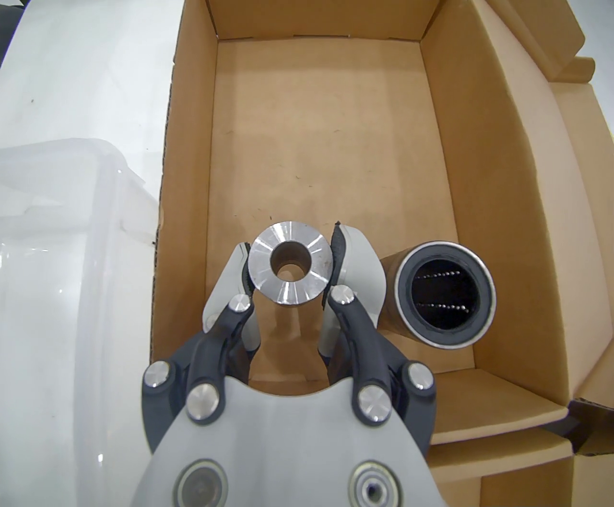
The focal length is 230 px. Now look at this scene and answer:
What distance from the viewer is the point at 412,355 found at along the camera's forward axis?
16.9 cm

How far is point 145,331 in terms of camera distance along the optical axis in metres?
0.17

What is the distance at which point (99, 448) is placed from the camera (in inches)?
2.85

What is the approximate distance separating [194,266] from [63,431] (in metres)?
0.17

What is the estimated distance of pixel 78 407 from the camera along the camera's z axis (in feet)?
0.24

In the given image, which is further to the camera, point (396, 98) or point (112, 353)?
point (396, 98)

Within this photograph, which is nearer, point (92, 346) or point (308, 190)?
point (92, 346)

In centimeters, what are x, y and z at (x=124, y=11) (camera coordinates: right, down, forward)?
(-19.7, -26.1, 22.6)

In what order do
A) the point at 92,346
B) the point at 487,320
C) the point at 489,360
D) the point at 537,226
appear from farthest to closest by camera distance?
1. the point at 489,360
2. the point at 537,226
3. the point at 487,320
4. the point at 92,346

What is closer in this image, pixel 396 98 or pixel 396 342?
pixel 396 342

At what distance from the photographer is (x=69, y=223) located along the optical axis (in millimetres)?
168

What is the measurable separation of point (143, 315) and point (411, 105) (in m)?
0.29

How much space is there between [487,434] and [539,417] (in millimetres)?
31

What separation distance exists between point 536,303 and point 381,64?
23.6 centimetres

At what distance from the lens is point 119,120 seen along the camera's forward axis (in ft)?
0.67

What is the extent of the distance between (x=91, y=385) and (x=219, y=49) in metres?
0.28

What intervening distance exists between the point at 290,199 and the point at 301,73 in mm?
125

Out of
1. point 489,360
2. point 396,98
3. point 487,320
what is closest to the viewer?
point 487,320

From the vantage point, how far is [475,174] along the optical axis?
16.8 cm

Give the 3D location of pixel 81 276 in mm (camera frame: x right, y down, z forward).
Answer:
(-178, 25, 176)

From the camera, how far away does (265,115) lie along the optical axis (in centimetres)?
20.1

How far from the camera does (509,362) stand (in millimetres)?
142

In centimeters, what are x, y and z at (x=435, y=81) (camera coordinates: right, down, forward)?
(12.3, -15.2, 20.2)
